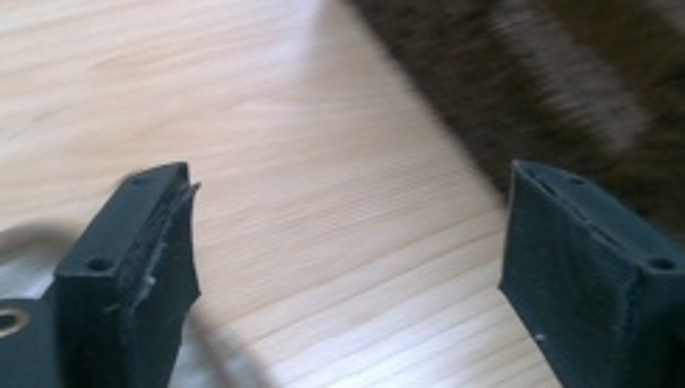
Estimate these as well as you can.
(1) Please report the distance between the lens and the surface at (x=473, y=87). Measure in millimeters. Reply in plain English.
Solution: Estimated at 272 millimetres.
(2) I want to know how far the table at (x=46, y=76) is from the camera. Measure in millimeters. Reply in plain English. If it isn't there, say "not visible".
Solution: 293 millimetres, roughly.
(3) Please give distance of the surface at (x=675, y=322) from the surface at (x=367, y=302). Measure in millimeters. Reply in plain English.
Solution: Roughly 172 millimetres.
